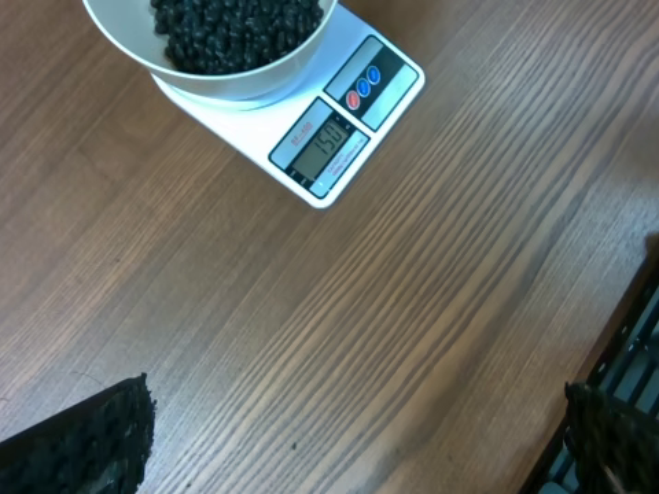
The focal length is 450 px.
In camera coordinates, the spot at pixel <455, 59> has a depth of 394 millimetres.
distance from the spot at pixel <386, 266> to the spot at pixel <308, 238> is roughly 68 millimetres
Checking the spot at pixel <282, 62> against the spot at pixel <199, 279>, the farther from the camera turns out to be the spot at pixel <199, 279>.
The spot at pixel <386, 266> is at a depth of 366 millimetres.
